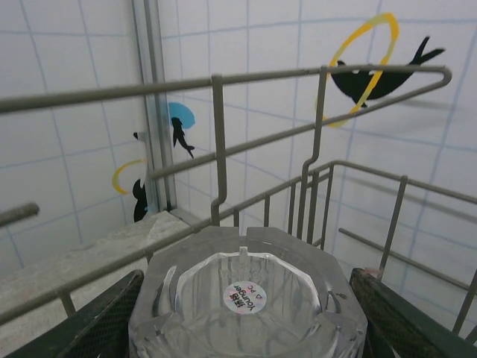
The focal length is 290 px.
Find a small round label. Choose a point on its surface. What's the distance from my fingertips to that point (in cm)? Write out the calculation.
Where the fingertips would meet: at (247, 286), depth ≈ 9.5 cm
Small round label: at (246, 298), depth ≈ 8.7 cm
Ahead = object depth − fingertip depth = 8.7 − 9.5 = -0.8 cm
Right of the fingertips ≈ -0.1 cm
Down from the fingertips ≈ 0.1 cm
Total distance = √(ahead² + right² + down²) = √((-0.8)² + (-0.1)² + 0.1²) = 0.8 cm
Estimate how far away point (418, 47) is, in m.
0.230
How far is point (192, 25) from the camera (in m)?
0.396
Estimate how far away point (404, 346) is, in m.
0.061
